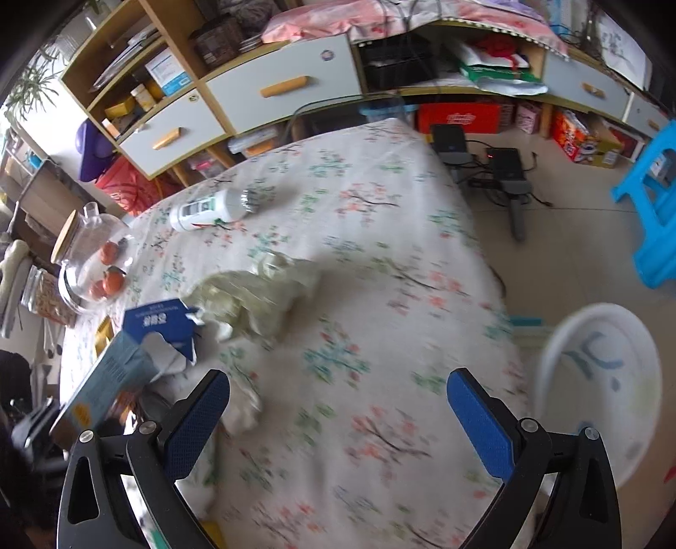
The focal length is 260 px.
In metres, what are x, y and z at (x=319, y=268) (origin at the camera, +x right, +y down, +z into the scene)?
(-0.017, -0.024, 0.216)

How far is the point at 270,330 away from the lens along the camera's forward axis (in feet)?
0.618

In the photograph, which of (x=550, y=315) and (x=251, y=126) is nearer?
(x=550, y=315)

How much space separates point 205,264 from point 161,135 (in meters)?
0.668

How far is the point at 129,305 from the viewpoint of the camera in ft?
0.864

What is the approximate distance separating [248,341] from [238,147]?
0.720 meters

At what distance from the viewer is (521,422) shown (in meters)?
0.064

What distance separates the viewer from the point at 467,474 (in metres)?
0.129

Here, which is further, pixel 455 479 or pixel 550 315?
pixel 550 315

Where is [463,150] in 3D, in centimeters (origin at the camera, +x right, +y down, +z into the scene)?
(29.6, -35.2, 50.2)

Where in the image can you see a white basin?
(599, 380)

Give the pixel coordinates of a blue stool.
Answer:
(651, 202)

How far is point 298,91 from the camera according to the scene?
49.8cm

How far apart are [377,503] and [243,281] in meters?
0.176

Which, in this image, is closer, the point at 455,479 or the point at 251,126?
the point at 455,479

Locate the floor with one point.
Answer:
(485, 165)

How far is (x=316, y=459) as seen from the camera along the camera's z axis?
159mm

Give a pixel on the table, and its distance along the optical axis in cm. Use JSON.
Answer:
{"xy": [380, 253], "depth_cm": 20.7}

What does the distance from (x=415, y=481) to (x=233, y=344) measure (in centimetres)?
18.0

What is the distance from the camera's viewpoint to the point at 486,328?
16.5cm

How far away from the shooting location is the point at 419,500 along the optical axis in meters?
0.130
